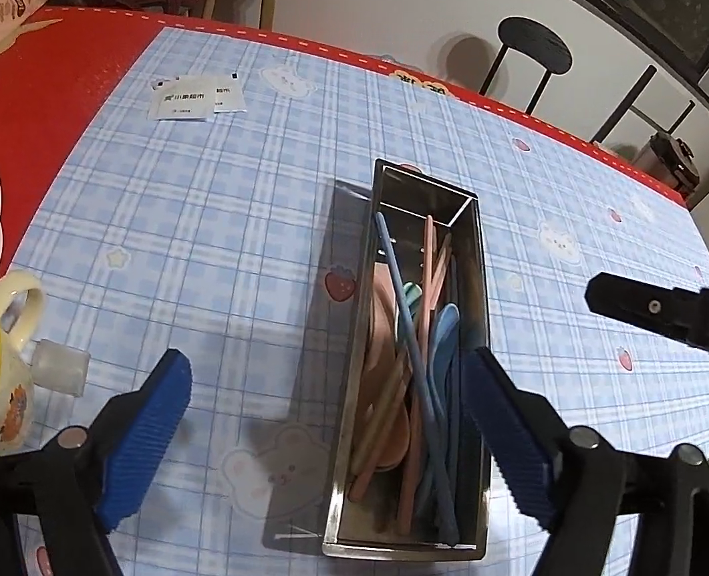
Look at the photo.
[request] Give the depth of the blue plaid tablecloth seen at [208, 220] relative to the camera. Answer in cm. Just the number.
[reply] 28.9
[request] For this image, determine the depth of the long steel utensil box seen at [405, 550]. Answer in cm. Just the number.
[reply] 18.4
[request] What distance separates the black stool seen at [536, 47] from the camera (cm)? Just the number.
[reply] 94.8
